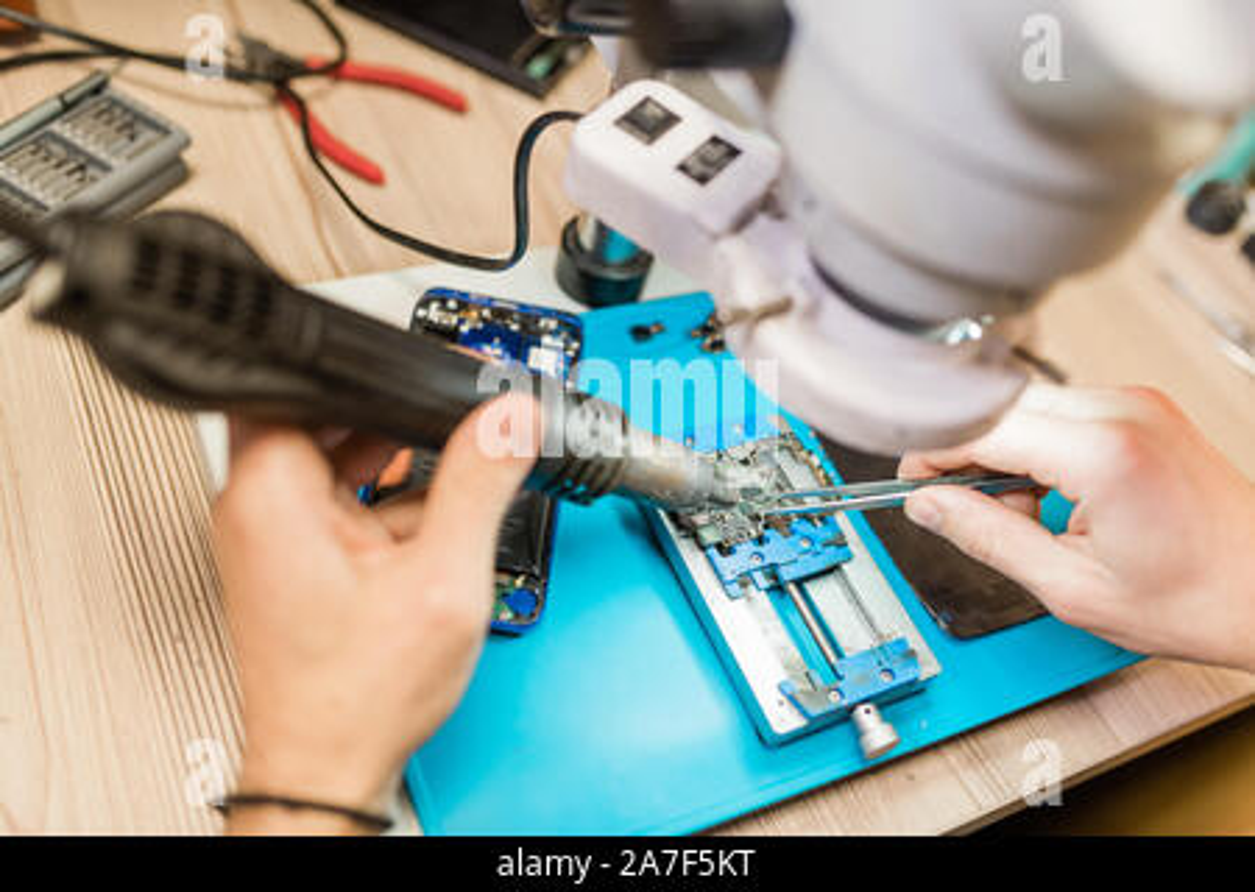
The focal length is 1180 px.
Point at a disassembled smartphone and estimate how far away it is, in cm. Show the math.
Position in the image: (528, 508)
Endpoints: (486, 296), (511, 634)
Span in pixels = sqrt((511 - 486)^2 + (634 - 296)^2) = 339 px
Actual span: about 14.3 cm
Distance from the camera = focal length * actual span / span in pixels = 1180 * 14.3 / 339 = 49.8 cm
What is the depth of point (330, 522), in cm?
36.4
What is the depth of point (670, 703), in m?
0.452
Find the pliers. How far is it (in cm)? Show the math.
Position in the image: (341, 73)
Endpoints: (244, 65), (464, 110)
Span in pixels = sqrt((464 - 244)^2 + (110 - 65)^2) = 225 px
Actual span: about 11.2 cm
Distance from the camera = focal length * actual span / span in pixels = 1180 * 11.2 / 225 = 58.7 cm
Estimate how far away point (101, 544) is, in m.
0.445
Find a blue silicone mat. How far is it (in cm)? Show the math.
Position in the image: (665, 681)
Endpoints: (414, 759), (1128, 653)
Span in pixels = sqrt((1128 - 414)^2 + (759 - 653)^2) = 722 px
Actual span: about 27.5 cm
Distance from the camera = focal length * actual span / span in pixels = 1180 * 27.5 / 722 = 44.9 cm
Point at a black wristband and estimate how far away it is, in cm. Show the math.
Position in the image: (302, 806)
Endpoints: (216, 804), (391, 820)
Span in pixels = sqrt((391 - 216)^2 + (820 - 804)^2) = 176 px
Actual span: about 5.5 cm
Distance from the camera = focal length * actual span / span in pixels = 1180 * 5.5 / 176 = 36.9 cm
